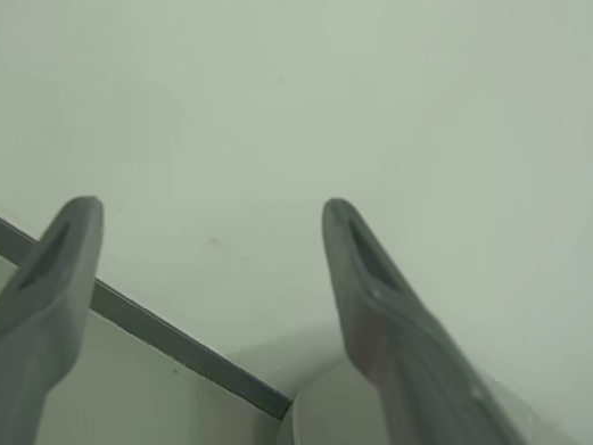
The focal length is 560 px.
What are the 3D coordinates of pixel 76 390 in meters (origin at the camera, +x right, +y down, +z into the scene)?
(-0.272, 0.212, 0.660)

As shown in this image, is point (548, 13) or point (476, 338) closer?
point (548, 13)

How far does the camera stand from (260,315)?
80.2cm

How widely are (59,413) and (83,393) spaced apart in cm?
4.8

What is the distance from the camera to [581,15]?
1.949 feet

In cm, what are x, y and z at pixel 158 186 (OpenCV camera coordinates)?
(-16.7, -4.5, 65.5)

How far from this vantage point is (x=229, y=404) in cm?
87.5

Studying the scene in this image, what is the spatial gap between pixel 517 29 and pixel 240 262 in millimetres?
419

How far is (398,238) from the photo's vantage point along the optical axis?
741mm

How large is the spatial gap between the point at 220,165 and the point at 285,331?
29.8 centimetres

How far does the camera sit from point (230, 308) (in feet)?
2.589

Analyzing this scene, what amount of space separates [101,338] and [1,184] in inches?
10.05

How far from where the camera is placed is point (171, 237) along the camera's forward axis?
70.3 centimetres

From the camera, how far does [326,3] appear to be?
1.820 feet

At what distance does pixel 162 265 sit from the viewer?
72.9 centimetres

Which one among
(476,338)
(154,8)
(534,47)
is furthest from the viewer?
(476,338)

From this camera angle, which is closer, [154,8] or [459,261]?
[154,8]

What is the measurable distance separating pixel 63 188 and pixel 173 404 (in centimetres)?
35.4

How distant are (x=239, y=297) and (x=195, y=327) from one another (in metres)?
0.089

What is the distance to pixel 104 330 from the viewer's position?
75.6 cm

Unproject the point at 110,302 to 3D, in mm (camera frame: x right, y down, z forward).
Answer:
(-259, 113, 750)

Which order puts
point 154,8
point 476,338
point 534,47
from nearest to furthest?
point 154,8
point 534,47
point 476,338

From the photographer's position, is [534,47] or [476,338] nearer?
[534,47]
